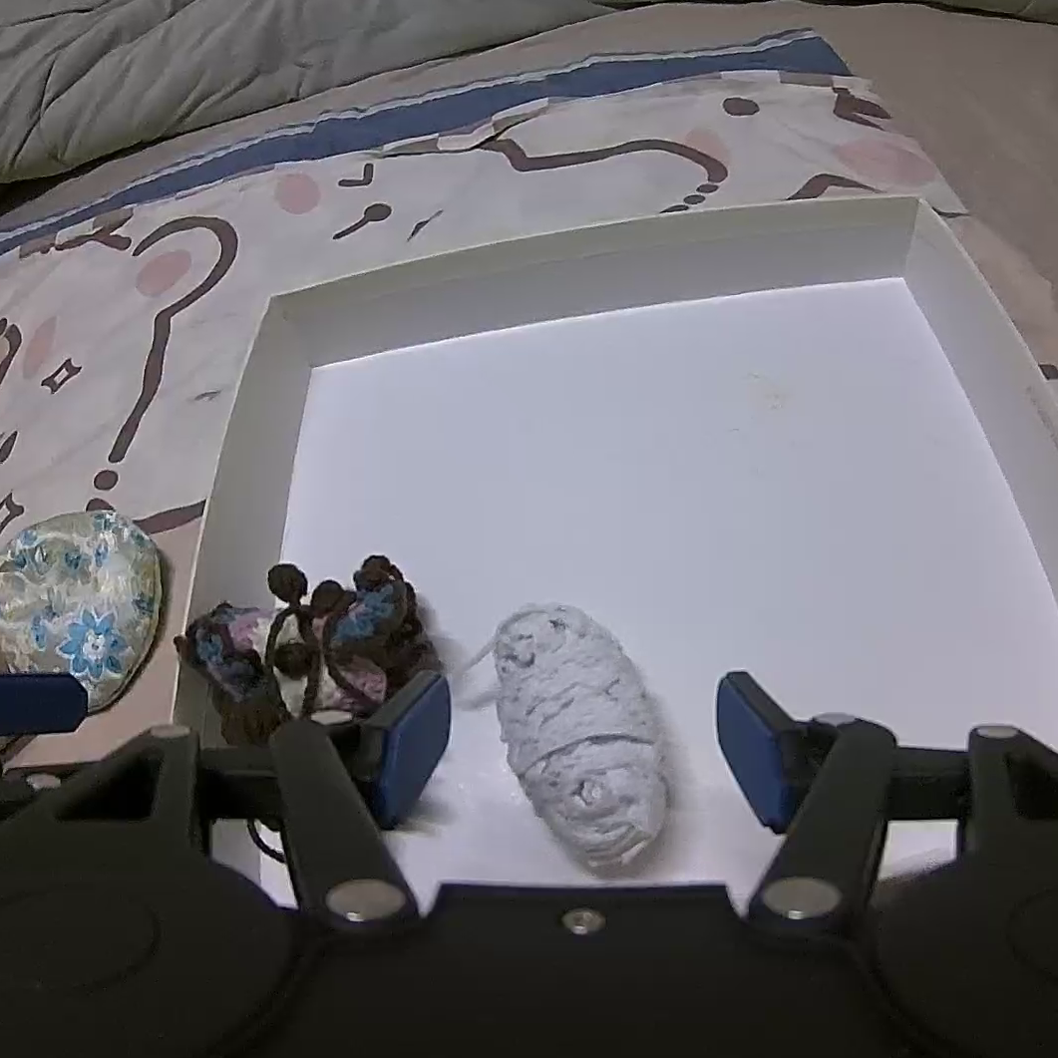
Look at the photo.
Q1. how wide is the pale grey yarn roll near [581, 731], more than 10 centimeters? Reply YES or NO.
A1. NO.

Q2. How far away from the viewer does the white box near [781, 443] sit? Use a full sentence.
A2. In this image, the depth of the white box near [781, 443] is roughly 29.8 centimeters.

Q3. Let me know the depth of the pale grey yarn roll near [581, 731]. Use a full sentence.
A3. In camera coordinates, the pale grey yarn roll near [581, 731] has a depth of 19.9 centimeters.

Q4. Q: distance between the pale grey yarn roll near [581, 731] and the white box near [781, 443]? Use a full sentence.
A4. In the real scene, the pale grey yarn roll near [581, 731] and the white box near [781, 443] are separated by 15.5 centimeters, point to point.

